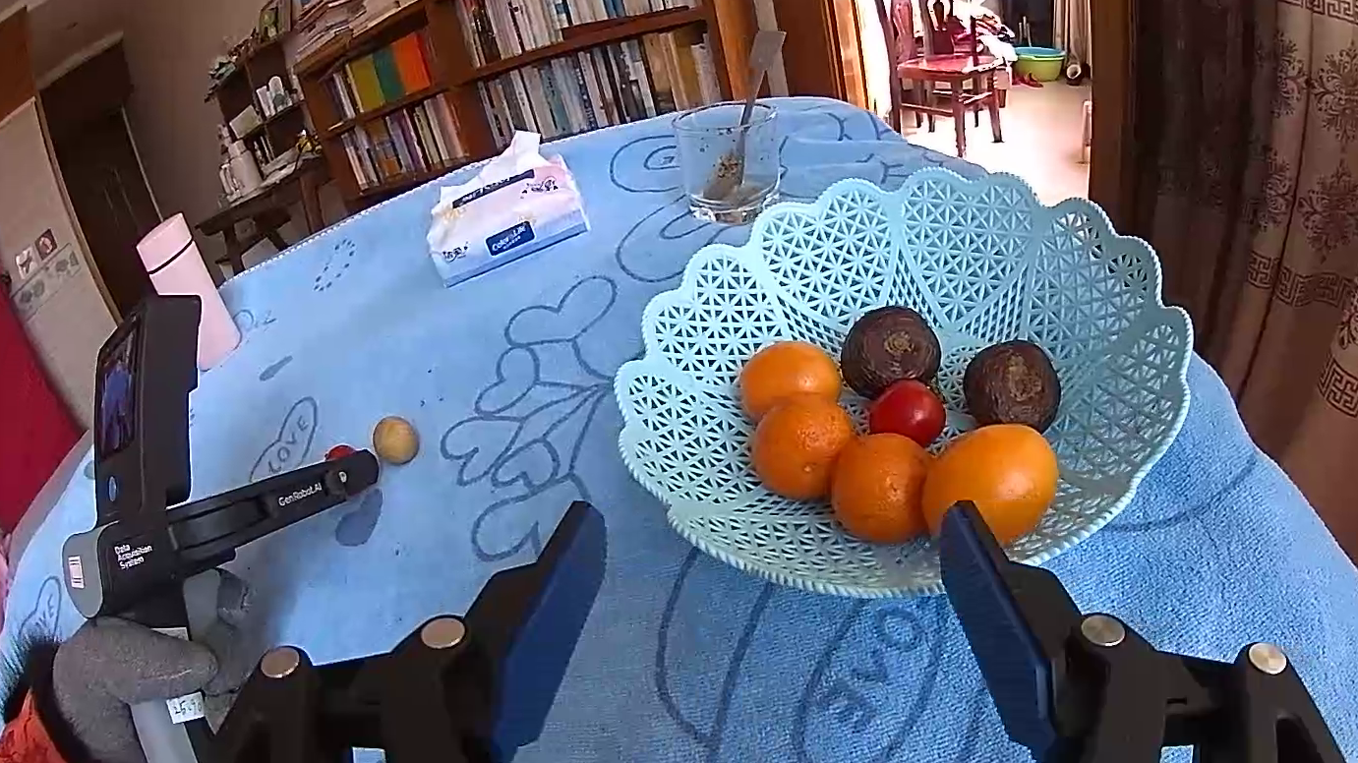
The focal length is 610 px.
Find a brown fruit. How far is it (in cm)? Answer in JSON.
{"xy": [891, 346], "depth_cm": 24.1}
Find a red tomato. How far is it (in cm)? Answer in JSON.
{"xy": [908, 408], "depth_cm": 21.5}
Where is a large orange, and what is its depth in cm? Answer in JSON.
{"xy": [1000, 466], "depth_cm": 16.3}
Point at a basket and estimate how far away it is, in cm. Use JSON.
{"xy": [995, 265], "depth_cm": 26.8}
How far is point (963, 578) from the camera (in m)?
0.10
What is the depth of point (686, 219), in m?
0.44
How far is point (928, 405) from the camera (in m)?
0.21
